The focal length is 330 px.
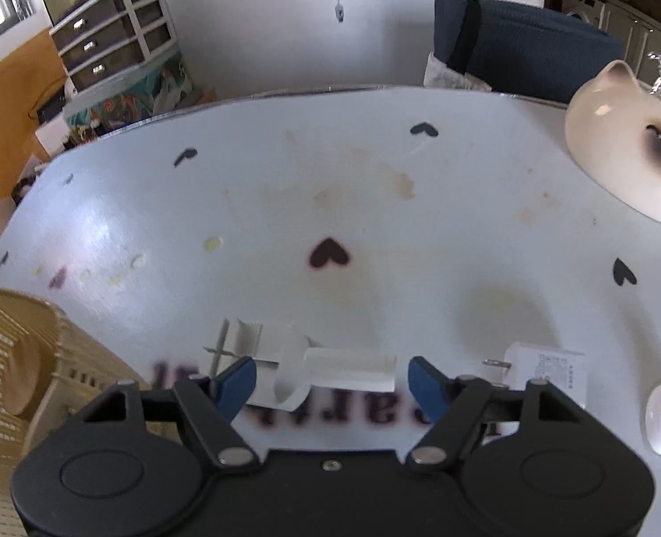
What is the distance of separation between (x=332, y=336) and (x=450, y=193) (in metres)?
0.15

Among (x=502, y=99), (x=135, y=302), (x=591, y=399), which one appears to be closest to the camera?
(x=591, y=399)

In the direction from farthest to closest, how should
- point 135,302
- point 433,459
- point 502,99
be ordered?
point 502,99 > point 135,302 > point 433,459

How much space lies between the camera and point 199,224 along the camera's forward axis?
26.3cm

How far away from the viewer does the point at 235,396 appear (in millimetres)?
104

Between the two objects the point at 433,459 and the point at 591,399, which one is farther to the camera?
the point at 591,399

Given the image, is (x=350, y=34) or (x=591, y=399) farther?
(x=350, y=34)

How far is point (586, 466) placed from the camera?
0.132 ft

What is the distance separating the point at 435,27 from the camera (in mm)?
440

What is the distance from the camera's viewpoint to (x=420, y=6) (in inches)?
26.98

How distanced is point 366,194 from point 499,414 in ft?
0.66

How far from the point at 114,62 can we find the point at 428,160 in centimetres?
97.8

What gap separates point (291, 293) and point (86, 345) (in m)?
0.13

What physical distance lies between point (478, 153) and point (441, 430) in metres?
0.27

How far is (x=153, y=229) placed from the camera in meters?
0.27

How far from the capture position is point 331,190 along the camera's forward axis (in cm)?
26.0

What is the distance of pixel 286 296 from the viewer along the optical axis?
211mm

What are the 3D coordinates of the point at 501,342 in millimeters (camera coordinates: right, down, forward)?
(102, 43, 173)

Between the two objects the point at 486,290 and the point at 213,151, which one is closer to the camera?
the point at 486,290

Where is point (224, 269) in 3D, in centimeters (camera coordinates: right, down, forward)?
(-7.7, 0.0, 23.1)

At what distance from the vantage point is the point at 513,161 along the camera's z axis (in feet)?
0.84

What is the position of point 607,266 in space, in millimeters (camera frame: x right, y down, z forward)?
(211, -4, 185)
